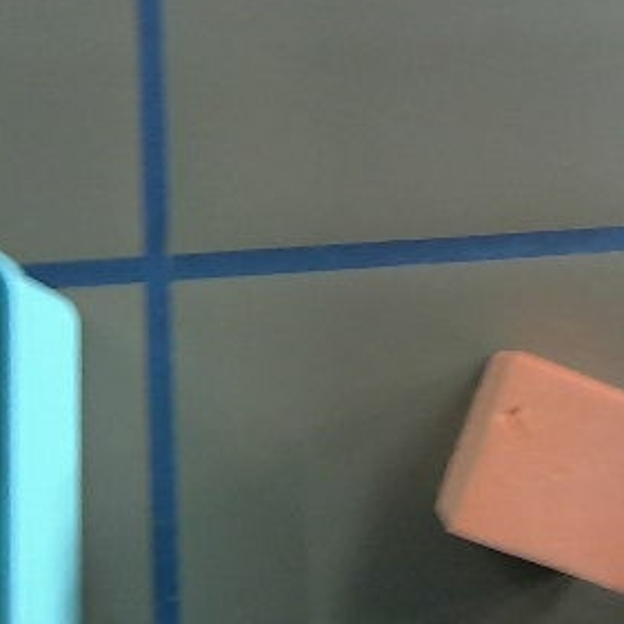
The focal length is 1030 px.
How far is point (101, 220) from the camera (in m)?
0.390
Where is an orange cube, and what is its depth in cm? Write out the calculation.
Pixel: (565, 469)
Opposite edges: (530, 560), (593, 379)
Size in the image = √((593 − 530)² + (560 − 379)²) = 192 px
True size ≈ 6.1 cm
Depth = focal length × true size / size in the image = 1030 × 6.1 / 192 = 32.7 cm
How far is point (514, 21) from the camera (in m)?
0.410
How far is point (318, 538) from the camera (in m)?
0.385
